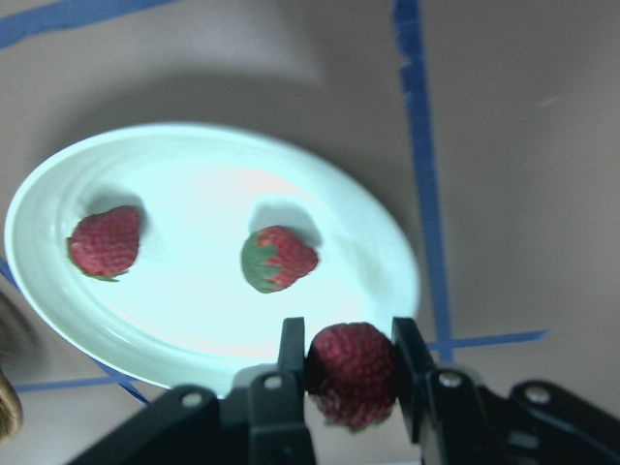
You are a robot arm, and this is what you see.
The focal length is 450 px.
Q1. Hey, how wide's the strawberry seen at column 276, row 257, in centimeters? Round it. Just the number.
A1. 3

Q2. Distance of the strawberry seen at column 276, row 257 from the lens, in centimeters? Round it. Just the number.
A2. 20

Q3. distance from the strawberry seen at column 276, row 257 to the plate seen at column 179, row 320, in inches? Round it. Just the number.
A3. 4

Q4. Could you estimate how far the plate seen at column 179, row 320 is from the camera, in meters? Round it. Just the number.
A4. 0.27

